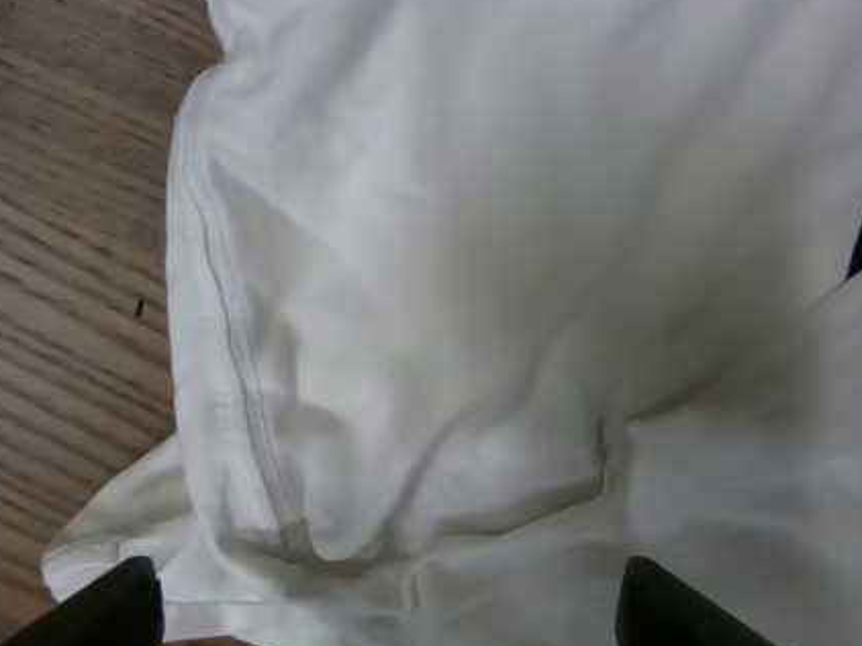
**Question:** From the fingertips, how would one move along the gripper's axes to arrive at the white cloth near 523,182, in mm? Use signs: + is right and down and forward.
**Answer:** [+28, -43, +74]

